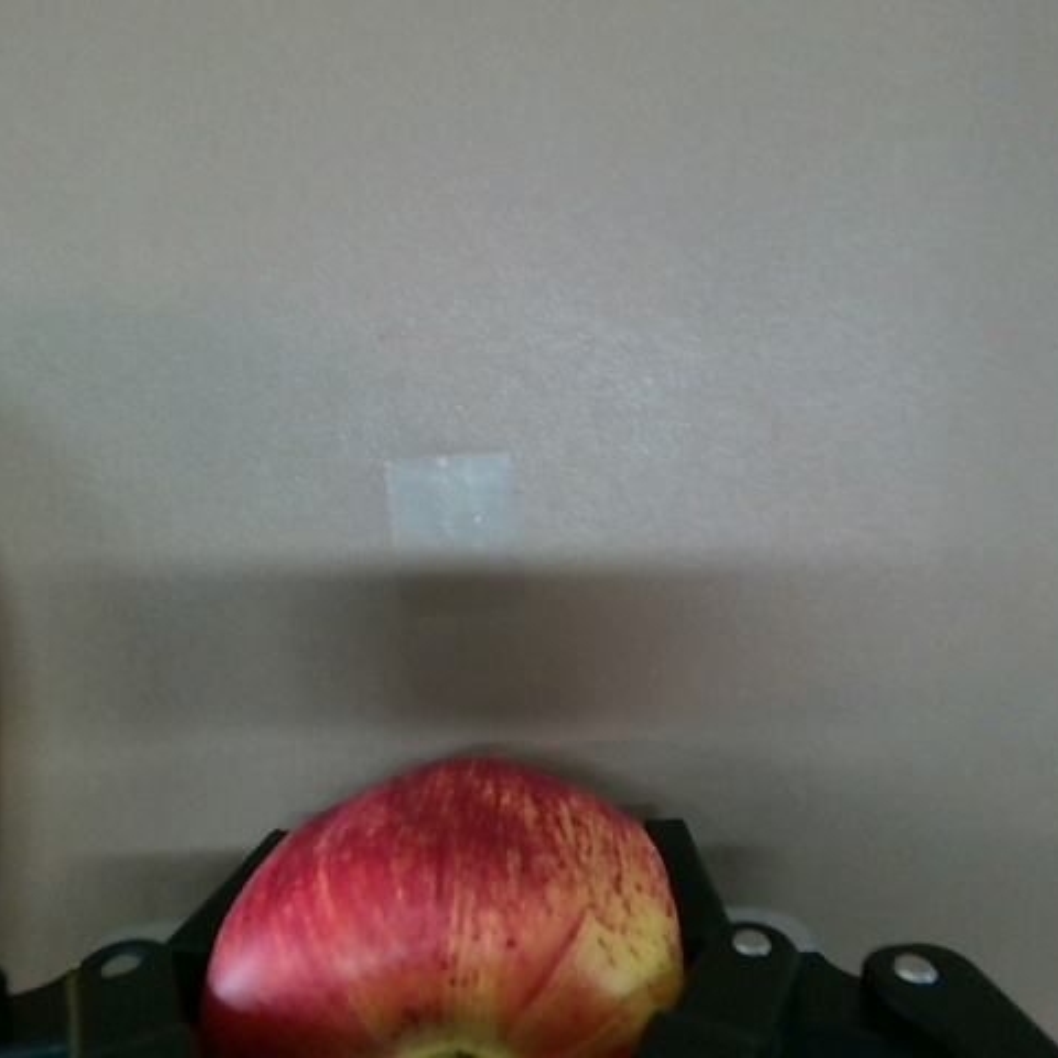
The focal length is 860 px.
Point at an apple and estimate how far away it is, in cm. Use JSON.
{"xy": [472, 909], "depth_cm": 10.9}
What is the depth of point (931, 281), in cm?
15.8
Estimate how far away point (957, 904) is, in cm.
16.2
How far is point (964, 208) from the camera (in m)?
0.157
